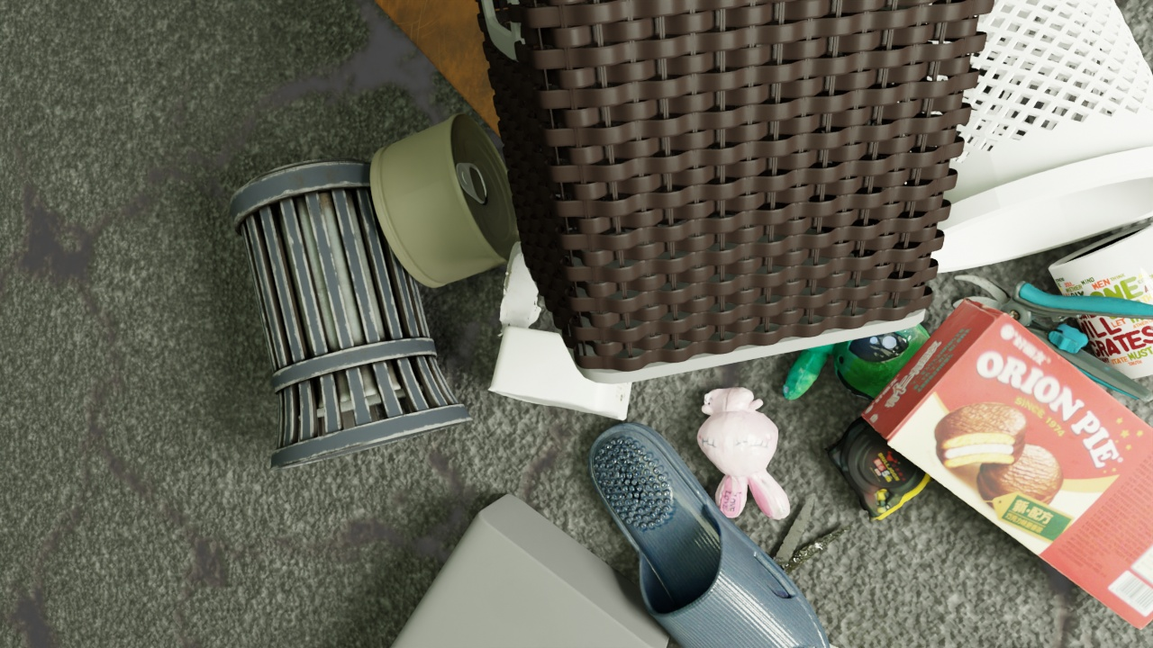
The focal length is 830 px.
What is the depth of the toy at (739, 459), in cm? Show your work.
Edges: (714, 389), (735, 518)
Real size ≈ 10.6 cm
Size in the image = √((735 − 714)² + (518 − 389)²) = 131 px
Depth = focal length × real size / size in the image = 830 × 10.6 / 131 = 67.2 cm
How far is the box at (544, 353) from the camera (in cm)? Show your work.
Edges: (519, 243), (492, 392)
Real size ≈ 12.4 cm
Size in the image = √((519 − 492)² + (392 − 243)²) = 151 px
Depth = focal length × real size / size in the image = 830 × 12.4 / 151 = 68.2 cm
